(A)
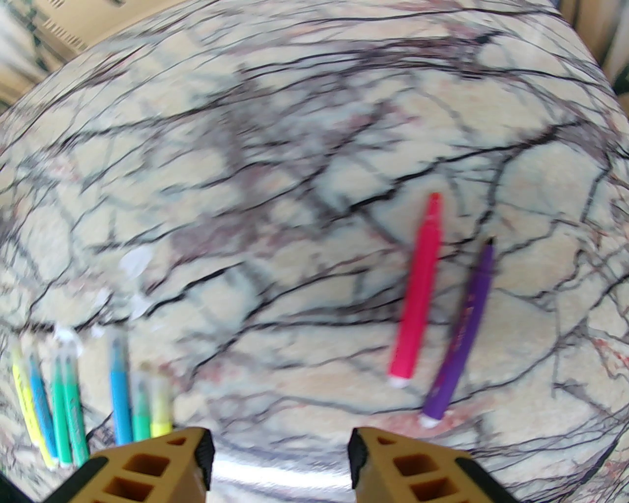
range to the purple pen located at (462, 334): 16.8 centimetres
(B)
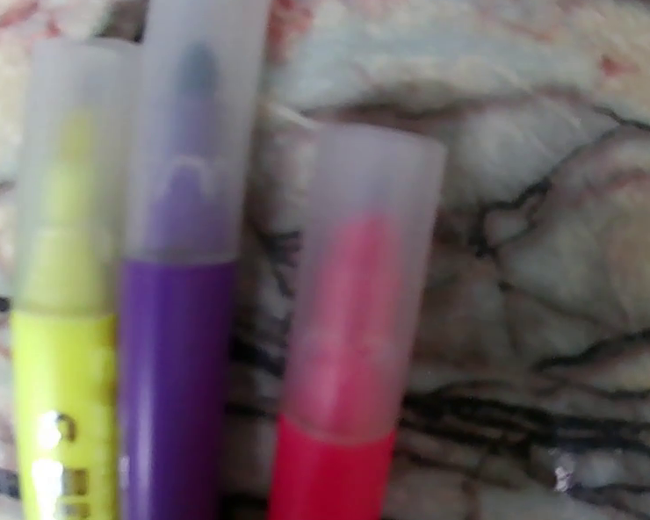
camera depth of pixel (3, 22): 7.9 centimetres
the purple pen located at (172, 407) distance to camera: 7.2 centimetres
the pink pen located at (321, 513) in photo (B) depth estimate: 6.6 centimetres
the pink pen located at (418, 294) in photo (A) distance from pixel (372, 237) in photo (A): 4.9 centimetres
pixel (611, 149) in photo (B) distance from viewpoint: 7.1 centimetres
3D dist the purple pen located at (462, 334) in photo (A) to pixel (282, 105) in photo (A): 21.3 centimetres
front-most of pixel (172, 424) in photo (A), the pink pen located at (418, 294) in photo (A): the pink pen located at (418, 294) in photo (A)
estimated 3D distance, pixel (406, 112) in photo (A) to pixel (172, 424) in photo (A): 29.3 centimetres
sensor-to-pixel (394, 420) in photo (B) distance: 6.8 centimetres
